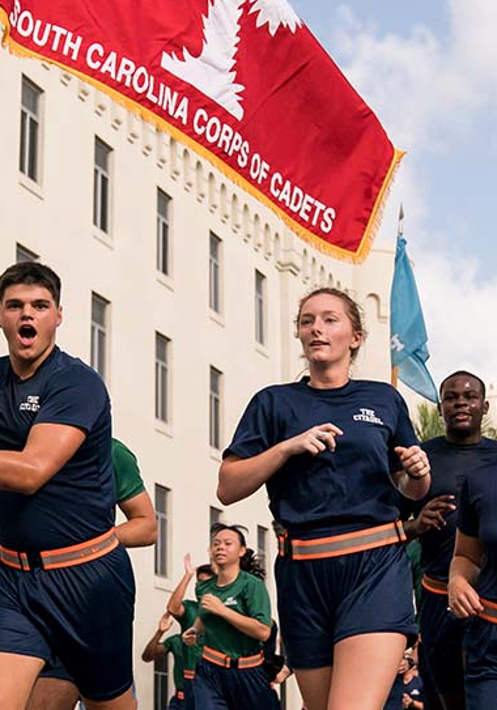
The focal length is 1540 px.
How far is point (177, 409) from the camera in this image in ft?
112

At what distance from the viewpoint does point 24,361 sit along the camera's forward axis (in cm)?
562

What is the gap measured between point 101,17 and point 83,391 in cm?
312

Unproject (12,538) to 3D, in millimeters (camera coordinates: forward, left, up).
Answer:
(5426, 834, -647)

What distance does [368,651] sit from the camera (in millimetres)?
5412

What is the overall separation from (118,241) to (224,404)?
643 centimetres

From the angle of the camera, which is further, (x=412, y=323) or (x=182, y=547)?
(x=182, y=547)

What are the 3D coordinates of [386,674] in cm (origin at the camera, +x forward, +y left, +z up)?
(541, -49, -113)

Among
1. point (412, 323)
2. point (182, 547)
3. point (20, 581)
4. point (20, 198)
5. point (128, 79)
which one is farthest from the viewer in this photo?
point (182, 547)

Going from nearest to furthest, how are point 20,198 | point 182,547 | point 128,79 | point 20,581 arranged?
1. point 20,581
2. point 128,79
3. point 20,198
4. point 182,547

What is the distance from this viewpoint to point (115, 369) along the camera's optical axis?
31302 mm

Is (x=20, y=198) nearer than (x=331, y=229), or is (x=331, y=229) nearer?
(x=331, y=229)

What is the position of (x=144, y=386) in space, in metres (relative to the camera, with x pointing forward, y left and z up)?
(32.52, 2.20, -0.66)

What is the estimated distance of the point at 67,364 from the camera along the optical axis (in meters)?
5.68

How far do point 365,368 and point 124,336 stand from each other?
12.4 meters

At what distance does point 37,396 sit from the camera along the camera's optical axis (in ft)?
18.1

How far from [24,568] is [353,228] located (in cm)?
455

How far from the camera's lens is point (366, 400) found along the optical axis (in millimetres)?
5872

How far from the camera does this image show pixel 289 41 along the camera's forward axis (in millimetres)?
9299

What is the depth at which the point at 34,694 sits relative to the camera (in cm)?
589

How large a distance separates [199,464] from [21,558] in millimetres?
29537

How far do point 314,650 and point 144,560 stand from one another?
2590 cm

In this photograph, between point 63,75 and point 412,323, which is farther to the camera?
point 63,75
